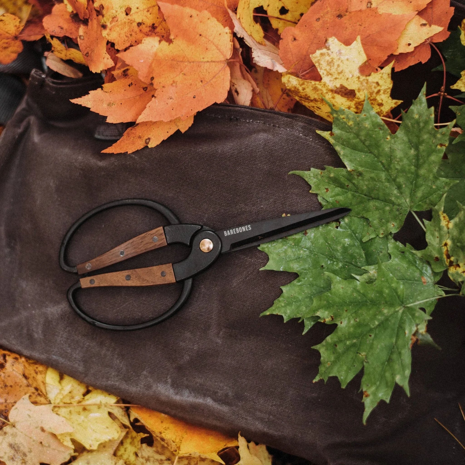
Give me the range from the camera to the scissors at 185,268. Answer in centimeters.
The depth is 49.2cm.
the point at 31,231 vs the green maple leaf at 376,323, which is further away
The point at 31,231 is the more distant one.
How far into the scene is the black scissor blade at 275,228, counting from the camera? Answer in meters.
Approximately 0.479m.
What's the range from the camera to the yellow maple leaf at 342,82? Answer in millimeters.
466mm, roughly.
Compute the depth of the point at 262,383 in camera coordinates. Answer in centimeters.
It's 50.6cm away.
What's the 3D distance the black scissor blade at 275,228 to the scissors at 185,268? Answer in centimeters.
I'd say 7.5cm.
